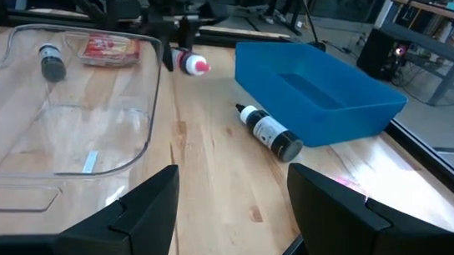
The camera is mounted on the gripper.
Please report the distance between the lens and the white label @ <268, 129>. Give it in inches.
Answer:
about 14.0 in
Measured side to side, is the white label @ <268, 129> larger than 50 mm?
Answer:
no
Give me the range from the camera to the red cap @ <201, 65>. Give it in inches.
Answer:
about 15.4 in
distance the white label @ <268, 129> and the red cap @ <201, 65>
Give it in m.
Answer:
about 0.134 m
